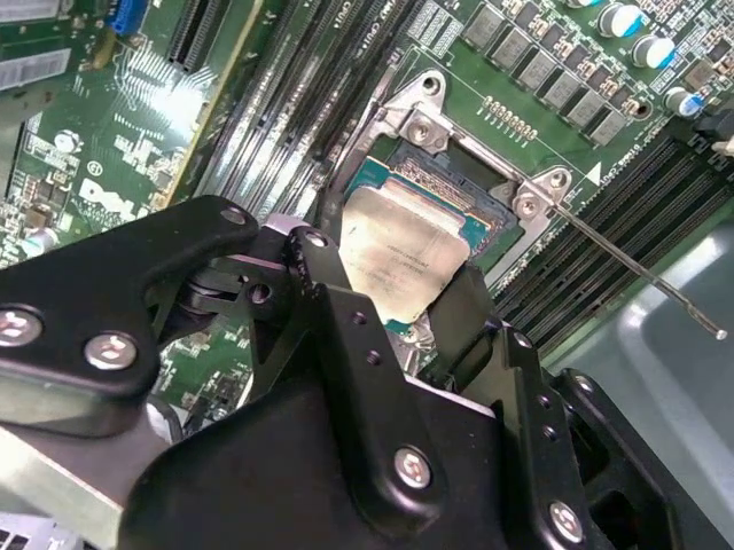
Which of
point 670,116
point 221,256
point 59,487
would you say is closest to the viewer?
point 59,487

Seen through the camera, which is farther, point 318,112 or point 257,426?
point 318,112

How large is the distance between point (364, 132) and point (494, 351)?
0.082 meters

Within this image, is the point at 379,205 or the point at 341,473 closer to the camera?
the point at 341,473

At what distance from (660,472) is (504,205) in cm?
9.5

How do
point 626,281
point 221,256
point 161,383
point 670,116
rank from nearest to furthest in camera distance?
1. point 221,256
2. point 670,116
3. point 626,281
4. point 161,383

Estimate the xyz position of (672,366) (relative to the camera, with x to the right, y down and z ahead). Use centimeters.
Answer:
(11.0, 3.4, 16.0)

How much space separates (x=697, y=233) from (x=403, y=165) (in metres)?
0.115

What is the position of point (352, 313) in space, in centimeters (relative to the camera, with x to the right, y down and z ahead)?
(-0.2, 0.8, 9.0)

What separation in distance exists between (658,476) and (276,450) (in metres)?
0.082

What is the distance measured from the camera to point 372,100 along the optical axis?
0.479ft

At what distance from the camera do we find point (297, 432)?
2.72 inches

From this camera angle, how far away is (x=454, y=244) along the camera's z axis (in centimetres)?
14.6

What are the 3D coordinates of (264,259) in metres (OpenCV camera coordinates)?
(-0.025, -0.003, 0.111)

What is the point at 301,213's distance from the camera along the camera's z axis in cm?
16.7

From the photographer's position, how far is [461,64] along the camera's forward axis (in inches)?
5.52

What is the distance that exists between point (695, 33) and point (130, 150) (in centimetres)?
18.5

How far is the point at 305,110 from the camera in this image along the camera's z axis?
14.7 cm

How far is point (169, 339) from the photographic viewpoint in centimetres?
9.5

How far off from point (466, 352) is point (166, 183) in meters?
0.119

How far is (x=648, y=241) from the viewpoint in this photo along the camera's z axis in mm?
168

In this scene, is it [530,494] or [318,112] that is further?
[318,112]

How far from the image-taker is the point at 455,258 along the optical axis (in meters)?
0.149
